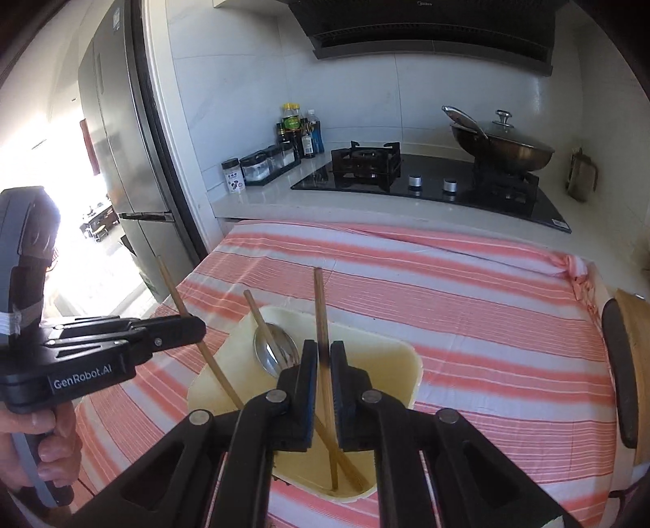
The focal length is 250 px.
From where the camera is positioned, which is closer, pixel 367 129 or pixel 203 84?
pixel 203 84

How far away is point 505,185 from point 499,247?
274 mm

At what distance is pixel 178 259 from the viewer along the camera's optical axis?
93.6cm

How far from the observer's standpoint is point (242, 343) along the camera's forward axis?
0.212m

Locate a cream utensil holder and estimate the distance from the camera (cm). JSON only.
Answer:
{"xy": [402, 357], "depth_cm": 17.5}

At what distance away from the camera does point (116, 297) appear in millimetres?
2401

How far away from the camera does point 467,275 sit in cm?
37.8

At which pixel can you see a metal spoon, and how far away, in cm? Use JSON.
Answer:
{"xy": [263, 350], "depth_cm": 22.2}

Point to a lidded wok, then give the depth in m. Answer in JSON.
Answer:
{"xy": [503, 146], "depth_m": 0.390}

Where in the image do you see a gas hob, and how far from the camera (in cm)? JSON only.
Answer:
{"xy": [365, 166], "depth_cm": 66.8}

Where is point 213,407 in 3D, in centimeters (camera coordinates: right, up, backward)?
(-9.0, -10.5, -17.5)

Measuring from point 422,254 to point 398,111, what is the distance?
69.7cm

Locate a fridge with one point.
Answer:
(122, 141)

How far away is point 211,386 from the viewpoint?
180 mm

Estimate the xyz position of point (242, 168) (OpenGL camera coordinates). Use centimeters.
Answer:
(-24.4, 35.1, -70.0)

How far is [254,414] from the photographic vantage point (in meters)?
0.068

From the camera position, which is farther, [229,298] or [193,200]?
[193,200]

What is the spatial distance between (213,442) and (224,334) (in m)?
0.330

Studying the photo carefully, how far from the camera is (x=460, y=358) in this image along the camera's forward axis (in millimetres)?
272

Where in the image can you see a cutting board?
[633,365]

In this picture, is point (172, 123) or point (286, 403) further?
point (172, 123)

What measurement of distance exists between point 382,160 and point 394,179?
0.284 ft

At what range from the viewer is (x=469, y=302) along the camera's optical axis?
13.26 inches
